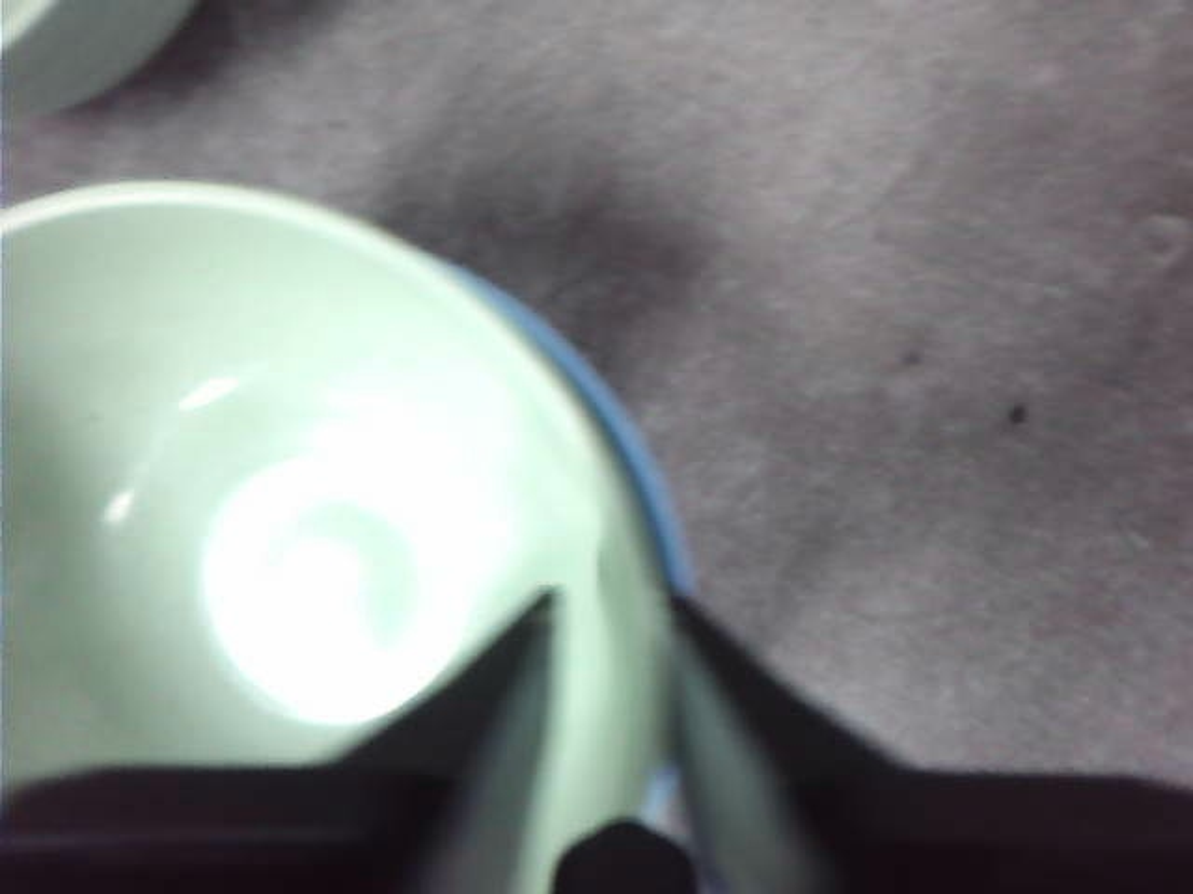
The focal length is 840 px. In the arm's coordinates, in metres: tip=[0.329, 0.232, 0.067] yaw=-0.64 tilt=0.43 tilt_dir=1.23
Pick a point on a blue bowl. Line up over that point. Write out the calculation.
Blue bowl: pixel (644, 485)
Where the gripper would land: (610, 605)
Gap right in the picture: about 0.004 m
Gap up in the picture: about 0.019 m
Picture right, in the arm's axes = (cos(yaw), sin(yaw)) = (cos(-0.64), sin(-0.64)) = (0.802, -0.597)
Picture up, in the arm's axes = (-sin(yaw), cos(yaw)) = (0.597, 0.802)
Move = gap right * picture right + gap up * picture up = 0.004 * (0.802, -0.597) + 0.019 * (0.597, 0.802) = (0.015, 0.013) m
Goal = tip + move = (0.329, 0.232) + (0.015, 0.013) = (0.344, 0.245) m
Distance to move = sqrt(0.015^2 + 0.013^2) = 0.01985 m
Lined up already (within 0.02 m)? 0.01985 < 0.02, so yes
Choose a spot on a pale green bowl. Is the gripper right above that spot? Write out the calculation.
Pale green bowl: pixel (319, 505)
Where the gripper would land: (610, 605)
Gap right in the picture: about -0.069 m
Gap up in the picture: about 0.014 m
Picture right, in the arm's axes = (cos(yaw), sin(yaw)) = (cos(-0.64), sin(-0.64)) = (0.802, -0.597)
Picture up, in the arm's axes = (-sin(yaw), cos(yaw)) = (0.597, 0.802)
Move = gap right * picture right + gap up * picture up = -0.069 * (0.802, -0.597) + 0.014 * (0.597, 0.802) = (-0.047, 0.052) m
Goal = tip + move = (0.329, 0.232) + (-0.047, 0.052) = (0.282, 0.284) m
Distance to move = sqrt((-0.047)^2 + 0.052^2) = 0.070 m
Lined up (within 0.02 m)? 0.070 >= 0.02, so no
